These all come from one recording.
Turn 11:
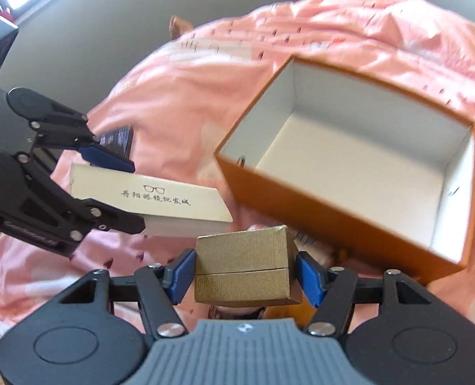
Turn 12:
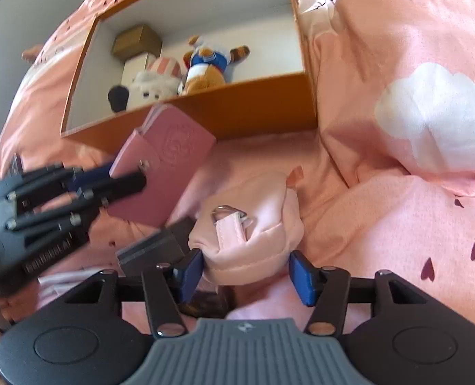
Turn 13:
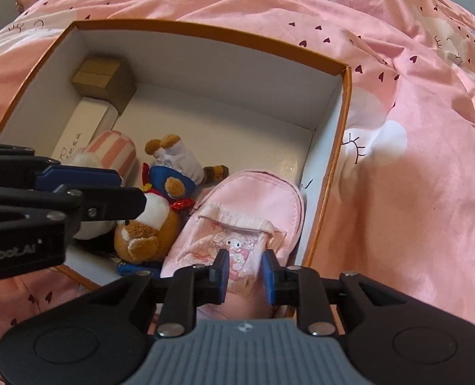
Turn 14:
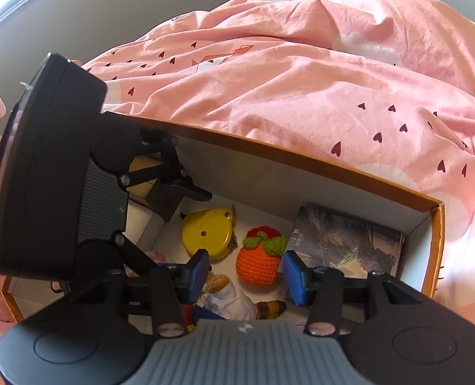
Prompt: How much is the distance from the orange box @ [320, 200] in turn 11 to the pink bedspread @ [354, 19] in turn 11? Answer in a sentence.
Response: The 3D distance between the orange box @ [320, 200] in turn 11 and the pink bedspread @ [354, 19] in turn 11 comes to 24.1 inches.

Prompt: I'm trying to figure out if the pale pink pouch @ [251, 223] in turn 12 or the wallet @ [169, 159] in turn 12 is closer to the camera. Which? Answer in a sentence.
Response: For the pale pink pouch @ [251, 223] in turn 12 versus the wallet @ [169, 159] in turn 12, closer to the camera is the pale pink pouch.

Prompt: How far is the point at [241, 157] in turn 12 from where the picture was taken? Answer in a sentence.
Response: The estimated depth of the point at [241, 157] in turn 12 from the camera is 11.3 inches.

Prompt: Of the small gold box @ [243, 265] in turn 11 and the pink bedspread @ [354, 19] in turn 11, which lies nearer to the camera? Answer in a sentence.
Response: Depth-wise, of the small gold box @ [243, 265] in turn 11 and the pink bedspread @ [354, 19] in turn 11, the nearer is the small gold box.

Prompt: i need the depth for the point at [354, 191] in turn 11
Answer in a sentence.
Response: The camera sees the point at [354, 191] in turn 11 at a depth of 13.8 inches.

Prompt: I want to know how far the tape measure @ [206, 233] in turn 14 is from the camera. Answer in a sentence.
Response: The z-distance from the camera to the tape measure @ [206, 233] in turn 14 is 9.5 inches.

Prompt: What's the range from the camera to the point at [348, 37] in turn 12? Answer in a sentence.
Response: Looking through the camera, the point at [348, 37] in turn 12 is about 9.3 inches away.

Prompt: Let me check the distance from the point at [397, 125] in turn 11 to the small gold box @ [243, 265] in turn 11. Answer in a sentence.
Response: The straight-line distance between the point at [397, 125] in turn 11 and the small gold box @ [243, 265] in turn 11 is 14.2 inches.

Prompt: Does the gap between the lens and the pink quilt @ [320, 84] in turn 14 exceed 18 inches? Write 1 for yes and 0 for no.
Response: 0

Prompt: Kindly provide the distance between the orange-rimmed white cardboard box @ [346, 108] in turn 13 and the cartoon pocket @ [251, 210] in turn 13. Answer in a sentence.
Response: The actual distance between the orange-rimmed white cardboard box @ [346, 108] in turn 13 and the cartoon pocket @ [251, 210] in turn 13 is close to 4.1 inches.

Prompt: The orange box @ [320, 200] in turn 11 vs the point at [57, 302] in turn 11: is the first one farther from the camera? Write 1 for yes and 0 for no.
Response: 1

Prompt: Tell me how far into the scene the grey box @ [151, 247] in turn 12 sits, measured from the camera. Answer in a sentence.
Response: Looking through the camera, the grey box @ [151, 247] in turn 12 is about 9.4 inches away.

